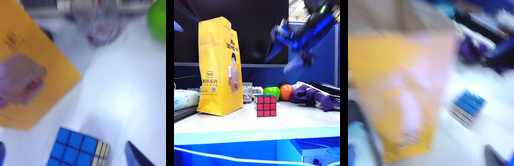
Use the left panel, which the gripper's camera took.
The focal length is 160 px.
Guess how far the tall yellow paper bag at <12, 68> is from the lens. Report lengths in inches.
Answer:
7.8 inches
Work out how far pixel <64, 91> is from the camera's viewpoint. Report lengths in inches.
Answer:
11.6 inches
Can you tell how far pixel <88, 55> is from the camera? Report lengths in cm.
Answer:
32.5 centimetres
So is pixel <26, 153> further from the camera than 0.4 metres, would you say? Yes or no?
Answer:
no
